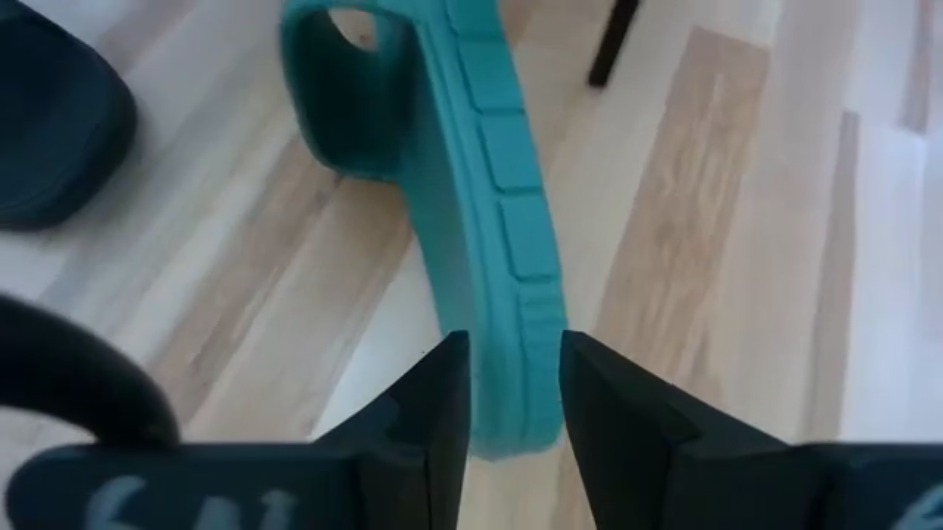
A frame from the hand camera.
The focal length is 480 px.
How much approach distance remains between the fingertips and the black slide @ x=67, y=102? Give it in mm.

113 mm.

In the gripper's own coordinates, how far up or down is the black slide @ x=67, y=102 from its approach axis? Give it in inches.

Up: 2.1 in.

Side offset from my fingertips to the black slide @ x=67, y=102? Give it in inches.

Left: 7.1 in.

